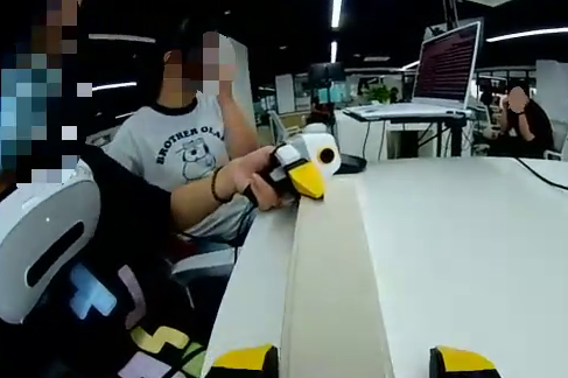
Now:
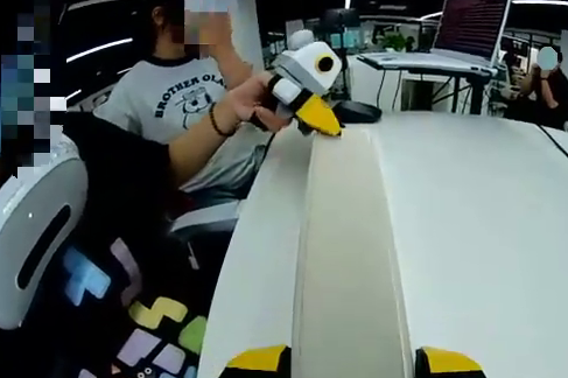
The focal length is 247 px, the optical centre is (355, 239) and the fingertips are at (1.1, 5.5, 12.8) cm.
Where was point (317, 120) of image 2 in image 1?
[307, 181]
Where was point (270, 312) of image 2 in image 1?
[266, 335]
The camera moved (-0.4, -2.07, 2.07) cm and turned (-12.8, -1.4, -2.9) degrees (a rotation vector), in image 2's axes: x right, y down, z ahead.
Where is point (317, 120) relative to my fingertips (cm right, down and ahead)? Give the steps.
Match in image 1: (307, 181)
Lens distortion: too large to triangulate
Depth by eye ≈ 21.5 cm
Right of the camera ≈ -3.6 cm
Down from the camera ≈ -11.4 cm
From the fingertips = (right, down, depth) - fingertips = (-3.6, -11.4, 21.5) - (1.1, 5.5, 12.8) = (-4.7, -16.9, 8.7) cm
Between the fingers? no
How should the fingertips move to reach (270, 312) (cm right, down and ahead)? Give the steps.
Match in image 1: (266, 335)
Lens distortion: too large to triangulate
Depth by eye ≈ 15.6 cm
Right of the camera ≈ -5.8 cm
Down from the camera ≈ 5.0 cm
From the fingertips = (right, down, depth) - fingertips = (-5.8, 5.0, 15.6) - (1.1, 5.5, 12.8) = (-6.9, -0.5, 2.8) cm
Between the fingers? no
